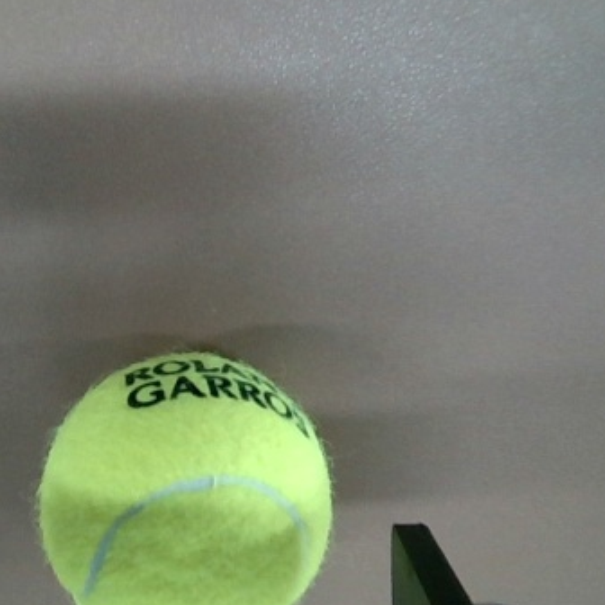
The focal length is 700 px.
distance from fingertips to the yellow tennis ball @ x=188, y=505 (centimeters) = 2.9
